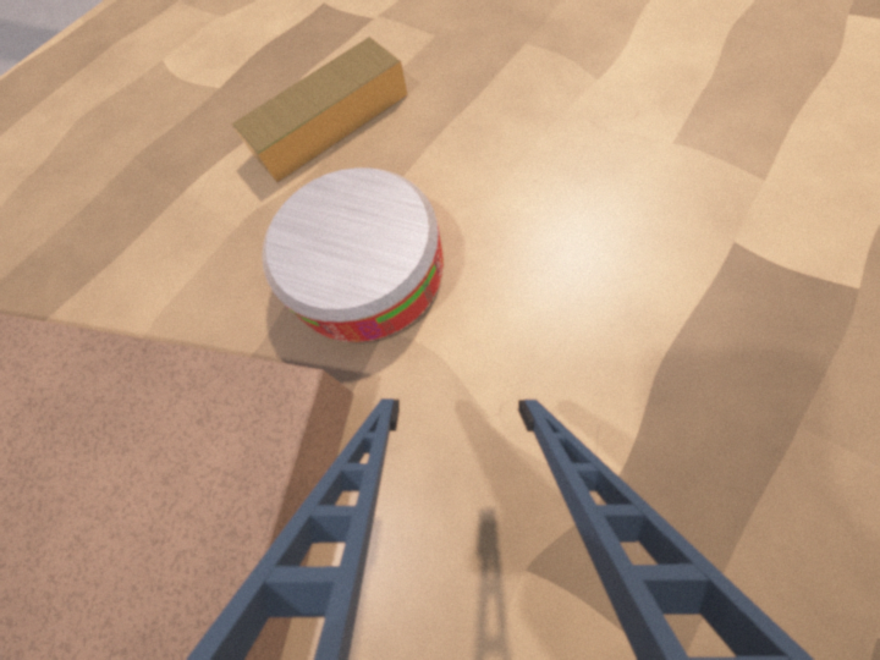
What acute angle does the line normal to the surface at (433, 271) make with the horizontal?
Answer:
1°.
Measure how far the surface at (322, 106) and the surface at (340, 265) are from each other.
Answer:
0.117 metres.
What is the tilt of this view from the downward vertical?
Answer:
23°.
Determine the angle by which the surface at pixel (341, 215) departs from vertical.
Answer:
90°.
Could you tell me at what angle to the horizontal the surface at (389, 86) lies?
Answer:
90°.
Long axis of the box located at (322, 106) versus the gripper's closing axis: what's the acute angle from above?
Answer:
39°.
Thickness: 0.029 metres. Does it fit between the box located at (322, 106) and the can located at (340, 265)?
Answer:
Yep.
